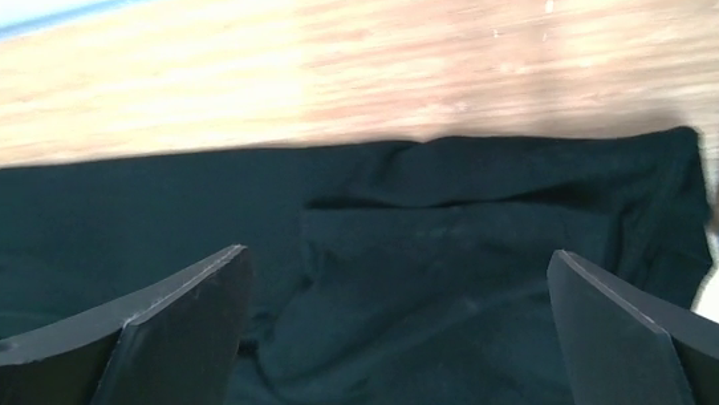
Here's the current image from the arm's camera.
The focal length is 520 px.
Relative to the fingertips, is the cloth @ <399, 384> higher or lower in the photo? lower
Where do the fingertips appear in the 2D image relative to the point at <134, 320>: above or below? above
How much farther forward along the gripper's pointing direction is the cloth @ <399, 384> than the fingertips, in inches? 1.5
